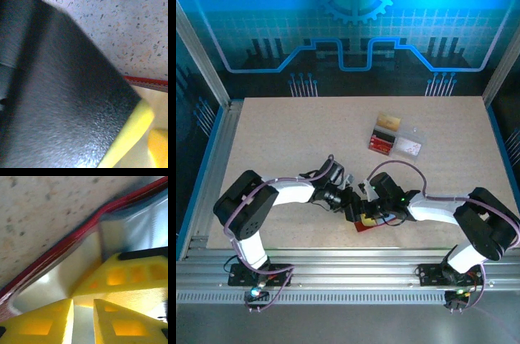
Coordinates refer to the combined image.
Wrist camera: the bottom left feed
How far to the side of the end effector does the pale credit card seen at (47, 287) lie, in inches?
0.8 inches left
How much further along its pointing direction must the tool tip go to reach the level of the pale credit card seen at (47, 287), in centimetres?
About 0.9 centimetres
